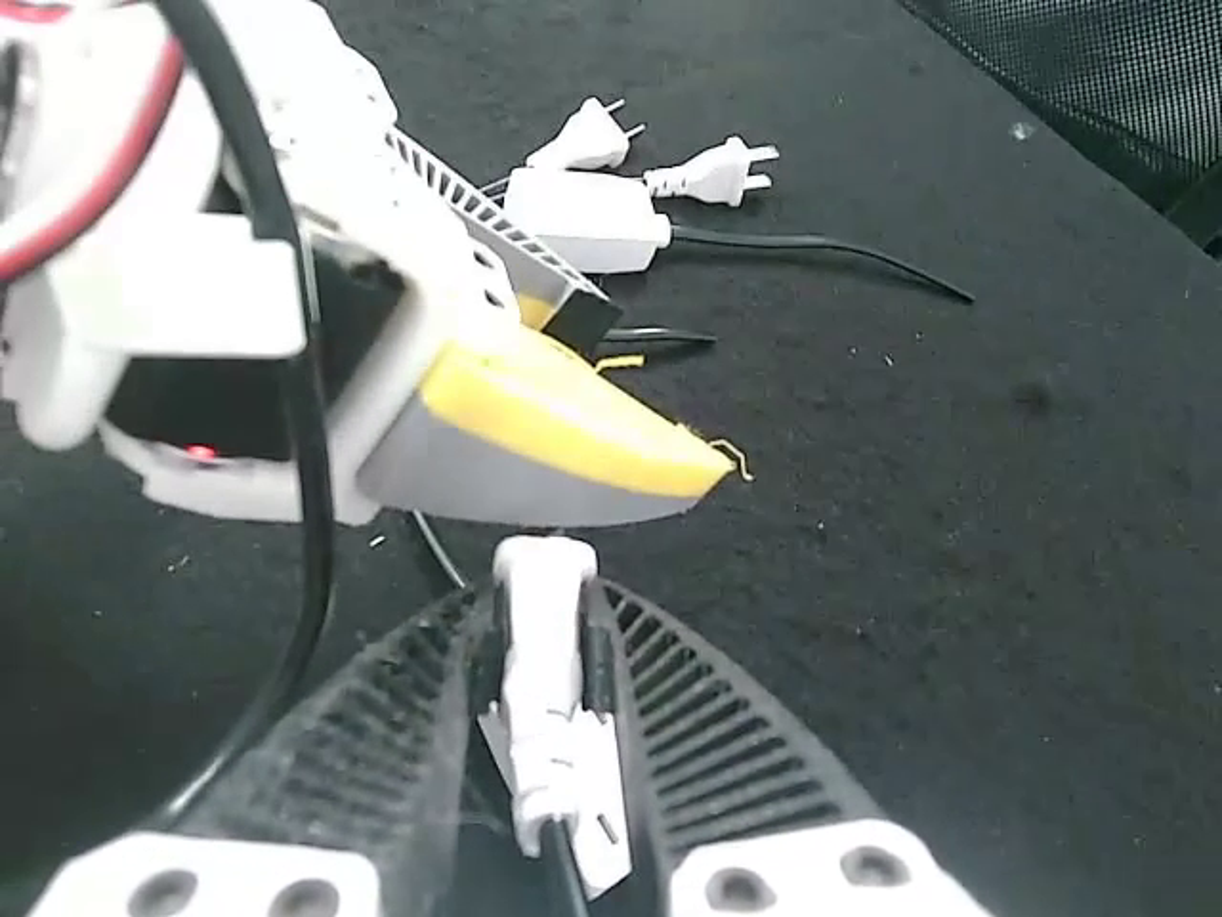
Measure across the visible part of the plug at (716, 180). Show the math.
Physical size ≈ 1.9 cm
Endpoints: (705, 151), (726, 203)
Size in the image = √((726 - 705)² + (203 - 151)²) = 56 px
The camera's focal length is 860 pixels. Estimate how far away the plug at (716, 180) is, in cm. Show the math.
Depth = focal length · physical size / size in the image = 860 · 1.9 / 56 = 29.2 cm
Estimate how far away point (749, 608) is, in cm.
23.5
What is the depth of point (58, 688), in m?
0.187
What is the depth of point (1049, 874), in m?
0.217
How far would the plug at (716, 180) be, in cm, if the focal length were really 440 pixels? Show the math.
Depth = focal length · physical size / size in the image = 440 · 1.9 / 56 = 14.9 cm
